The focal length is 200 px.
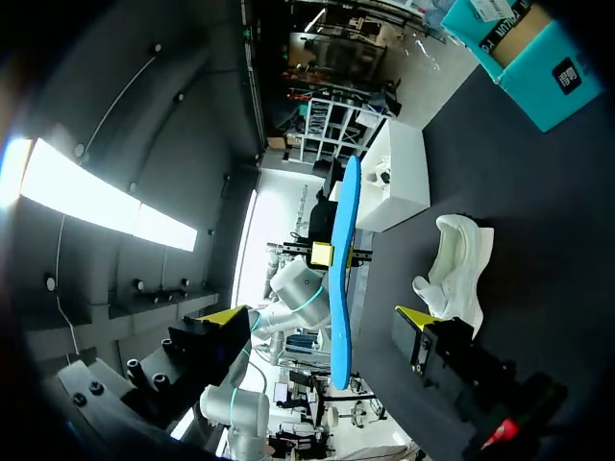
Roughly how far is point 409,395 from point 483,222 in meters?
0.489

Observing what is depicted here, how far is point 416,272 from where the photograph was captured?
55.3cm

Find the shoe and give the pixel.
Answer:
(456, 264)

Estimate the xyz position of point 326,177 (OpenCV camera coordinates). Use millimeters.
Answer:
(95, -1330, 4407)

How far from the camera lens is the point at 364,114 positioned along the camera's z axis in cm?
298.6

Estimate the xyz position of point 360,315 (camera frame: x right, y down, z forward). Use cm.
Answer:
(19.4, 39.6, 94.2)

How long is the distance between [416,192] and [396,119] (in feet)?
9.489

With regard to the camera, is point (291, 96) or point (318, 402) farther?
point (291, 96)

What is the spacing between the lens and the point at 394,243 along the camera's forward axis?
735 millimetres

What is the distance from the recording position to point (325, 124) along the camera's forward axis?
3412 mm

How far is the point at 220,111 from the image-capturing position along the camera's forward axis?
10.303 ft

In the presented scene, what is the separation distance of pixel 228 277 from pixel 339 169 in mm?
3562

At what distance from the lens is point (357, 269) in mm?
1186

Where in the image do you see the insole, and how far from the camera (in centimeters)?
(341, 279), 18.1 centimeters

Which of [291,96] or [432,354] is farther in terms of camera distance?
[291,96]

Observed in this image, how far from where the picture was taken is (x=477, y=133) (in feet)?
1.076

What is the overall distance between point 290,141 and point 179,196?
288.9 centimetres

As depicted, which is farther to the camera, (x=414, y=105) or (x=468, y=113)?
(x=414, y=105)

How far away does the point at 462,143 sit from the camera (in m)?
0.385
